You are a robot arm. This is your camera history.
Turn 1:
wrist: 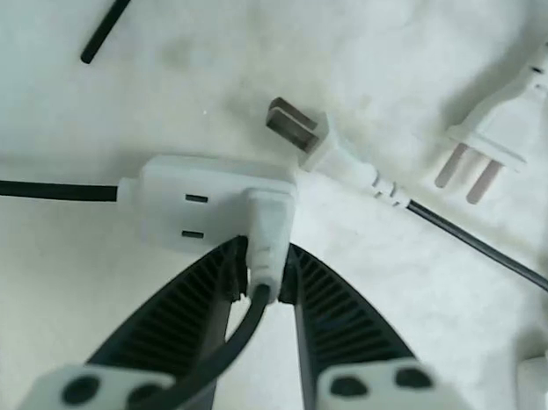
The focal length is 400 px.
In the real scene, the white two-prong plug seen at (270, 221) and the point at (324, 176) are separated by 2.8 centimeters, point to point.
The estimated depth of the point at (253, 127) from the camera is 12.8 centimeters.
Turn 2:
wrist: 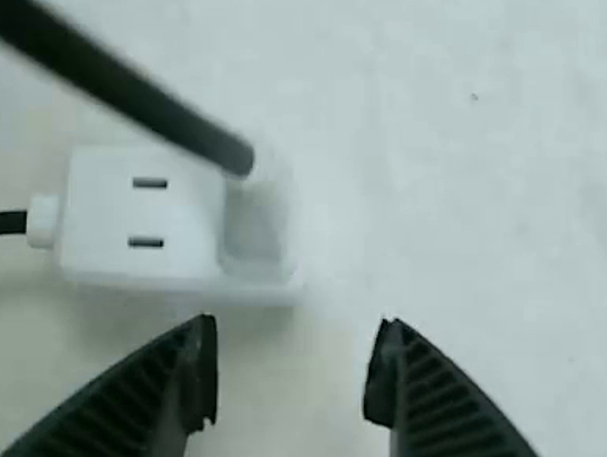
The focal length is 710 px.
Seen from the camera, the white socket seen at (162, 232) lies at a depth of 13.2 centimeters.
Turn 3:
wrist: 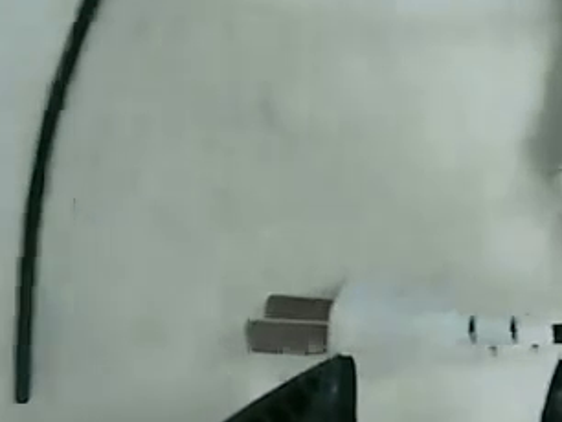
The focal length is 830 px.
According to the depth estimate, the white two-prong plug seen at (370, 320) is 15.5 centimeters from the camera.
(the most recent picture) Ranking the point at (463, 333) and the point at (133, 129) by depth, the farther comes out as the point at (133, 129).
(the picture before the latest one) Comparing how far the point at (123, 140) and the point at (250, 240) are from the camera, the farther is the point at (123, 140).
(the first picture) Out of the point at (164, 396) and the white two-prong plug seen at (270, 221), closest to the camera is the point at (164, 396).
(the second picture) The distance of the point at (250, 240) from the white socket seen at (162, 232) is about 1.7 centimeters.
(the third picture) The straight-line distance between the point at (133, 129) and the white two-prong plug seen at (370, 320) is 6.2 centimeters.
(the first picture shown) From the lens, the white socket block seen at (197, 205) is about 12.6 centimeters away.
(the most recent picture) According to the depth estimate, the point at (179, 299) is 17.5 centimeters from the camera.
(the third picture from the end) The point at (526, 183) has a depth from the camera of 13.3 centimeters.
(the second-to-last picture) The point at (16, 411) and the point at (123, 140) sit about 6.9 centimeters from each other.
